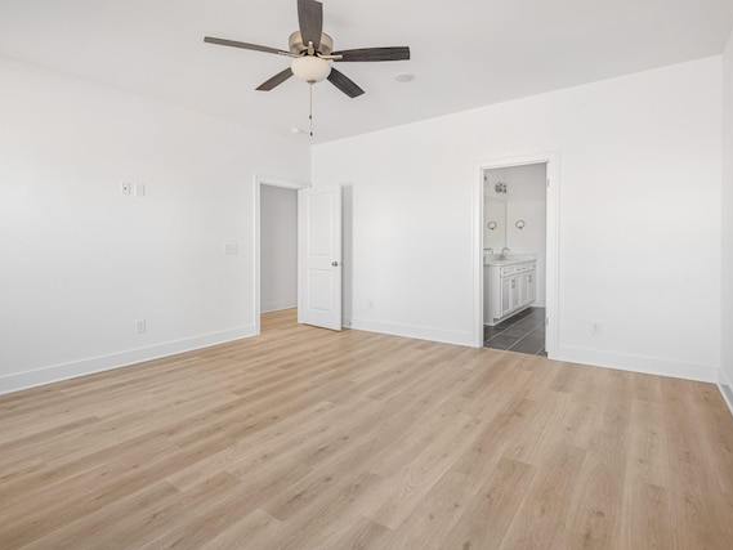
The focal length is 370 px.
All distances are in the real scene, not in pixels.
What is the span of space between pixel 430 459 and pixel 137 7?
339cm

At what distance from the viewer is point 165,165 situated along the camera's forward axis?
13.6ft

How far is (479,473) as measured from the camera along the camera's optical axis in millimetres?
1983

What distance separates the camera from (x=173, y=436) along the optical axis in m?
2.42

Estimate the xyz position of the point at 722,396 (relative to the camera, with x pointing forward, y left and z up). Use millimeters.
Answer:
(2905, -2789, -949)

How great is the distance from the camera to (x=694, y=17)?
101 inches

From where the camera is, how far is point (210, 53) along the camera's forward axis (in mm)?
3047

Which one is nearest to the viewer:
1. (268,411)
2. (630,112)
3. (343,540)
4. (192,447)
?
(343,540)

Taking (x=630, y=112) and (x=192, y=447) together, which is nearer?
(x=192, y=447)

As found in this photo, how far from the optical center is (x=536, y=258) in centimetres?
726

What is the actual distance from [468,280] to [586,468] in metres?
2.68

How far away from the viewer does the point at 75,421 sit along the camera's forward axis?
2647 mm

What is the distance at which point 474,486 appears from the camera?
1.88 metres

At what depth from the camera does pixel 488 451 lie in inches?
86.5

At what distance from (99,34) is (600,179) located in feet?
14.6

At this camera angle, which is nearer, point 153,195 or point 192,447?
point 192,447

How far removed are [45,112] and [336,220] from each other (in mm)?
3222

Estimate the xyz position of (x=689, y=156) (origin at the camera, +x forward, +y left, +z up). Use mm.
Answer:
(3252, -2837, 1039)

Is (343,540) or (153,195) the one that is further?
(153,195)

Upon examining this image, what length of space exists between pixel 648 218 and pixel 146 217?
499 cm

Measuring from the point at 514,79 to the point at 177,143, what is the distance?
11.9 feet

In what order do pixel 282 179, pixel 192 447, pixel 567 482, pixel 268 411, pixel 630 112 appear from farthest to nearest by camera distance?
1. pixel 282 179
2. pixel 630 112
3. pixel 268 411
4. pixel 192 447
5. pixel 567 482

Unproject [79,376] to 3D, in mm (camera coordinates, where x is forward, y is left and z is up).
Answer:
(3544, 2697, -956)
